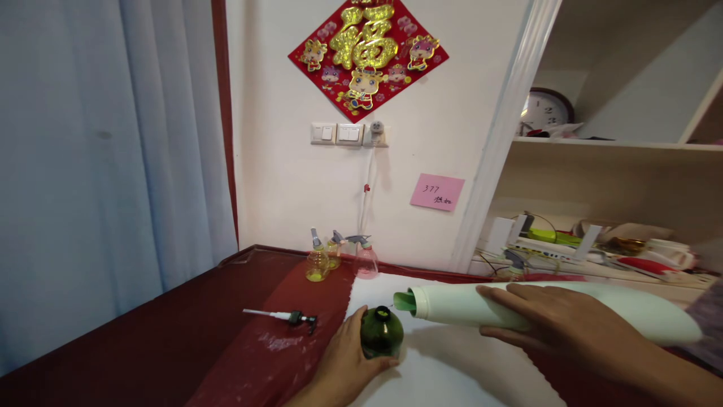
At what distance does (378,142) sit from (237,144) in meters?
0.498

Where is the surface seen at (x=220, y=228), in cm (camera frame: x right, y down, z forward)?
(-44.0, 10.9, 58.0)

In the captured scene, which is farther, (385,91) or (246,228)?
(246,228)

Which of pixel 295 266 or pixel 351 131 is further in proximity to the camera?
pixel 295 266

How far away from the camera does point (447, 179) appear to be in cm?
56.2

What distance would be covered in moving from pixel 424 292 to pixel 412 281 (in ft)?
1.052

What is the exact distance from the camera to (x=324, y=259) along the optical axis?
21.82 inches

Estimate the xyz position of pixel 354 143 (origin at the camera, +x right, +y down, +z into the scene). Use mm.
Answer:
(-4, -252, 567)

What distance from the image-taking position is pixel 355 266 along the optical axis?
59.4cm

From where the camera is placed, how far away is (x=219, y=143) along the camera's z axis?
51.4 cm

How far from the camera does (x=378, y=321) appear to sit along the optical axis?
317mm

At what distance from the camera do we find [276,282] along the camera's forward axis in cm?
53.6

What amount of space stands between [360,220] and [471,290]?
413mm

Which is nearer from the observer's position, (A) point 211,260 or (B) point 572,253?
(A) point 211,260

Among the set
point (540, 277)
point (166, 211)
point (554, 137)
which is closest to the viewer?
point (166, 211)

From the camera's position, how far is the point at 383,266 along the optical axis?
2.138 ft

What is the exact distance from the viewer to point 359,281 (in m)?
0.553

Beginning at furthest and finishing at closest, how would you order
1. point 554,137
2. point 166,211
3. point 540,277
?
point 540,277, point 554,137, point 166,211

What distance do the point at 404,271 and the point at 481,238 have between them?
337 mm

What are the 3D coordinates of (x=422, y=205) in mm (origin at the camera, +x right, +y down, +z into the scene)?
(225, 10, 595)

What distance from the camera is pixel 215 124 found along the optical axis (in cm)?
49.3

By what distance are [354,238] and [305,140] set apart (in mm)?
457

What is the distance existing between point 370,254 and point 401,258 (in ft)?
0.492
